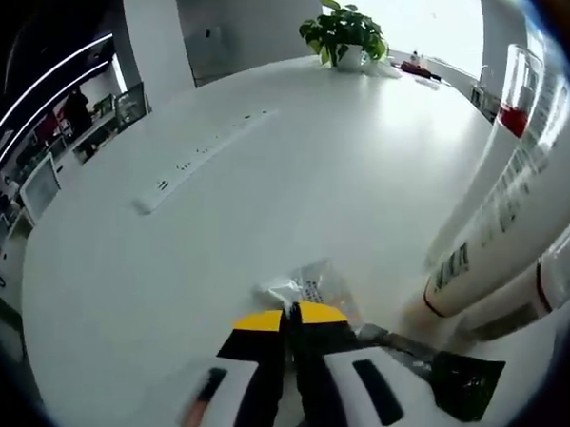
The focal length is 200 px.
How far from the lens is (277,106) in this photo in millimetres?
365

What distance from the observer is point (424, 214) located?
0.158m

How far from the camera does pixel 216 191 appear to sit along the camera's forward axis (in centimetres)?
20.6

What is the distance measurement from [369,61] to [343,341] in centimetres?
97.3

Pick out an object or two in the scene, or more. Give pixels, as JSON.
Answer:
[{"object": "potted plant", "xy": [343, 33]}]

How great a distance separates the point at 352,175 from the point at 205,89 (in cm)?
73.7

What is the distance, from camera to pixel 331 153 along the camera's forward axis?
231 millimetres

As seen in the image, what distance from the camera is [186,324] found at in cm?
11.6

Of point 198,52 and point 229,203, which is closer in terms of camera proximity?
point 229,203

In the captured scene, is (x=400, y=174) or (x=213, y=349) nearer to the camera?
(x=213, y=349)

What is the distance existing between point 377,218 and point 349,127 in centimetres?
17.7

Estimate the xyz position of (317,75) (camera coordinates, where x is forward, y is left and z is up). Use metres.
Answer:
(0.583, -0.115, 0.488)

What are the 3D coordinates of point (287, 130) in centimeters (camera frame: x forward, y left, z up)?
(28.2, -0.4, 12.3)

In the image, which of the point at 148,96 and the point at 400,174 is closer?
the point at 400,174

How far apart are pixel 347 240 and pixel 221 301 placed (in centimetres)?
10.6

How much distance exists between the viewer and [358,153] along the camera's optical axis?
0.745 feet

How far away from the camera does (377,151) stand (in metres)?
0.229

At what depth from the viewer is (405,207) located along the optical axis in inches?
6.52
